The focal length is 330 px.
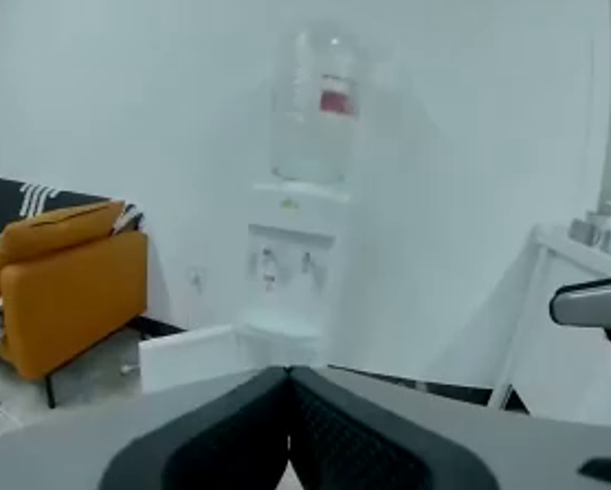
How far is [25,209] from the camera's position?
1.43 m

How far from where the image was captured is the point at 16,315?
0.79 metres

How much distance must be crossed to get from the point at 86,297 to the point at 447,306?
4.467 ft

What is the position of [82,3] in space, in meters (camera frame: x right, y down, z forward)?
(-1.125, -1.203, 1.200)

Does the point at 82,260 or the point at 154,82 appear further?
the point at 154,82

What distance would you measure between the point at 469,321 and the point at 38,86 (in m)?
2.37

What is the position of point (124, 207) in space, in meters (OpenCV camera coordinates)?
(-0.754, -0.145, 1.258)

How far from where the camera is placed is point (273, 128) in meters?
0.92

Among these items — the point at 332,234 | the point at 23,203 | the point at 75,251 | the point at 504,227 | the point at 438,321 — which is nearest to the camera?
the point at 332,234

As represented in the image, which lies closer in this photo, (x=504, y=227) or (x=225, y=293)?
(x=504, y=227)

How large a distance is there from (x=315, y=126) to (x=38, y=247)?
922 millimetres

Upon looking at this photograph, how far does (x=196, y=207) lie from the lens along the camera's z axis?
4.347ft

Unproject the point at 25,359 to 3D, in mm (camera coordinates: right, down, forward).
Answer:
(-875, 388, 837)

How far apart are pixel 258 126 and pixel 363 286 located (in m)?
0.74

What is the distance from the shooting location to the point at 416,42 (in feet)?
3.36

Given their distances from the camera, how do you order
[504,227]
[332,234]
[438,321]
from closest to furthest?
[332,234] < [504,227] < [438,321]

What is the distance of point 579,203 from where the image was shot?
41.62 inches

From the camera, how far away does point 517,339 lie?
1.17 meters

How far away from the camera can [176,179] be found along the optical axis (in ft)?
4.30

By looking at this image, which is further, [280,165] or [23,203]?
[23,203]

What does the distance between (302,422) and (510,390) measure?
1.50 meters

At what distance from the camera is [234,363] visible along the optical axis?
1.07 m

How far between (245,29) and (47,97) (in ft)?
3.79
